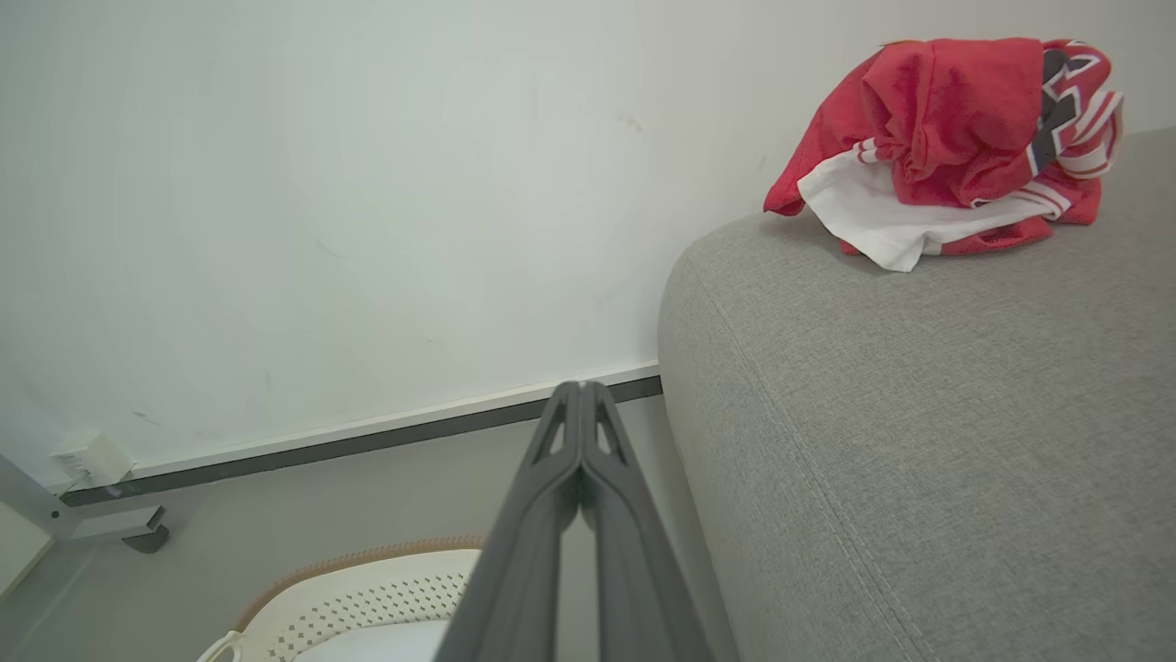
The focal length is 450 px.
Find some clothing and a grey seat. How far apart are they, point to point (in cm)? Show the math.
Clothing: pixel (986, 116), depth ≈ 23.9 cm
Grey seat: pixel (924, 412), depth ≈ 22.1 cm
Difference across the image ≈ 17.3 cm
Depth difference = 23.9 − 22.1 = 1.8 cm
Straight-line distance = √(difference across the image² + depth difference²) = √(17.3² + 1.8²) = 17.4 cm
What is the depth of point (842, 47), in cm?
49.3
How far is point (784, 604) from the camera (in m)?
0.233
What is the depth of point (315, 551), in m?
0.669
